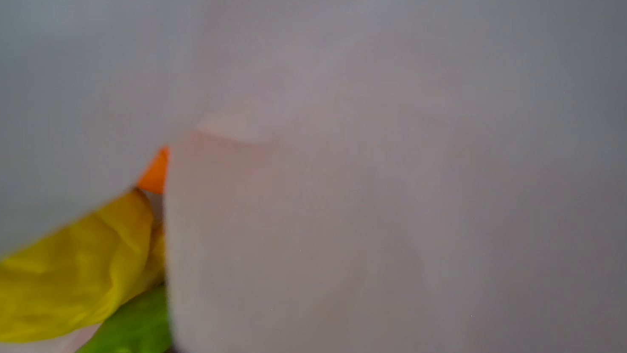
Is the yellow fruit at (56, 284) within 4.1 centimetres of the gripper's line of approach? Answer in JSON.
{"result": false}

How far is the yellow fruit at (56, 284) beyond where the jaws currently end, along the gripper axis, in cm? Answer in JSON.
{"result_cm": 0.6}

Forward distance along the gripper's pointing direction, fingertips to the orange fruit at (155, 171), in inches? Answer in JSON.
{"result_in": 1.6}

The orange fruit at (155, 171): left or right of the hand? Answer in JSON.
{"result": "left"}

